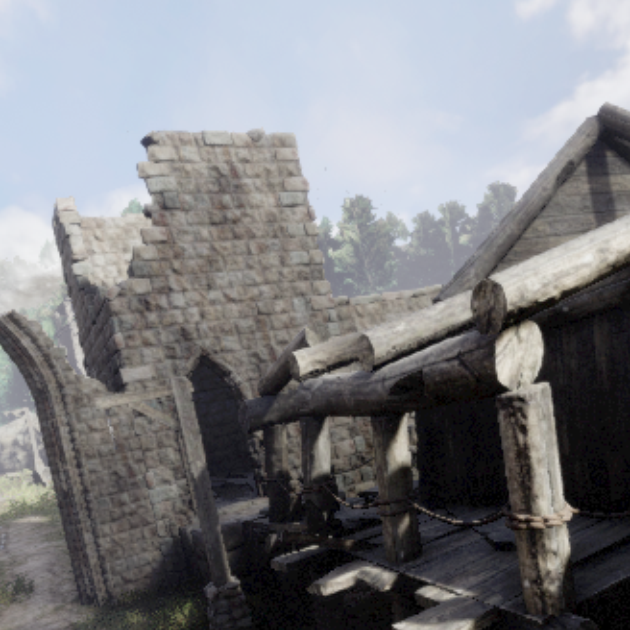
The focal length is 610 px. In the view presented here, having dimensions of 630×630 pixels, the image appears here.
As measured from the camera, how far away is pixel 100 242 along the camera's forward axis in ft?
69.0

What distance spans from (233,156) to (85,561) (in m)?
11.0

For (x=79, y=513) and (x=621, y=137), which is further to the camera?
(x=79, y=513)

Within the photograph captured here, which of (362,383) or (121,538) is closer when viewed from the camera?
(362,383)

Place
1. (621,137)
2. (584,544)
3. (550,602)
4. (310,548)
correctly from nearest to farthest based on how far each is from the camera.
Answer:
(550,602) < (584,544) < (310,548) < (621,137)

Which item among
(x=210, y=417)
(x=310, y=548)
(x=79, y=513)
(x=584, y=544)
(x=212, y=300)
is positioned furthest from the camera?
(x=210, y=417)

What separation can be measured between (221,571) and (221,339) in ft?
23.7

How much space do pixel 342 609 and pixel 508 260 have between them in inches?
257

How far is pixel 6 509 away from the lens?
92.5 feet

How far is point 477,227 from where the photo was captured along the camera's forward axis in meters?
71.9

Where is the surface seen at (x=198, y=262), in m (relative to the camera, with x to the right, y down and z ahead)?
(-2.94, -1.21, 16.34)

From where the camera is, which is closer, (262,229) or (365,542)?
(365,542)

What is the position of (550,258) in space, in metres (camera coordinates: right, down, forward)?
(1.88, -0.42, 4.98)

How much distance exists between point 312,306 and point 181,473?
5.82m

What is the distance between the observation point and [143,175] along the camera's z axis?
1624 centimetres

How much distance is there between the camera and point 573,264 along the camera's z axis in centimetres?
499

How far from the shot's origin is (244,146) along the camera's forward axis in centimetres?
1778

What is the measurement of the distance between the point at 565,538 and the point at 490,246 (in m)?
6.73

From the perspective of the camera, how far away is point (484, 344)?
4.91 meters

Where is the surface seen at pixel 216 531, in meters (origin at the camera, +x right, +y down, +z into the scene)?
(-1.67, 3.67, 9.97)

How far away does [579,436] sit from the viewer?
6.87 metres

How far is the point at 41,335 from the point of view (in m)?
14.3

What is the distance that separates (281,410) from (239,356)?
550cm
